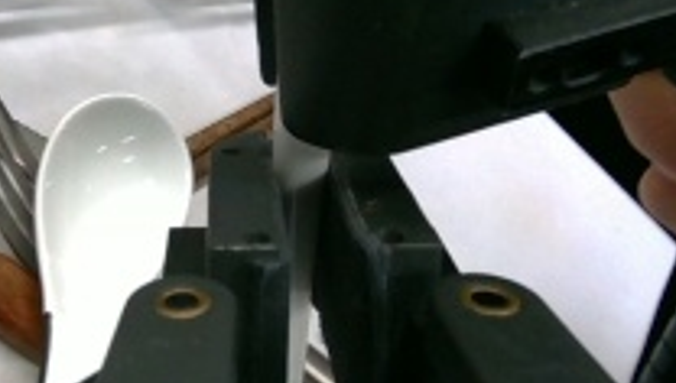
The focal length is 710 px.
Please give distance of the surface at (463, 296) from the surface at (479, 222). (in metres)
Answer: 0.281 m
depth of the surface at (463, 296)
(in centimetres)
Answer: 6.9 cm
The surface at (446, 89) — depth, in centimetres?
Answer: 6.7 cm
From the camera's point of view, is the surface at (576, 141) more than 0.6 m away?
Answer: No
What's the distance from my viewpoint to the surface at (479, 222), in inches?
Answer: 13.6 in
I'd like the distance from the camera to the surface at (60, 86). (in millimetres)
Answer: 212 mm
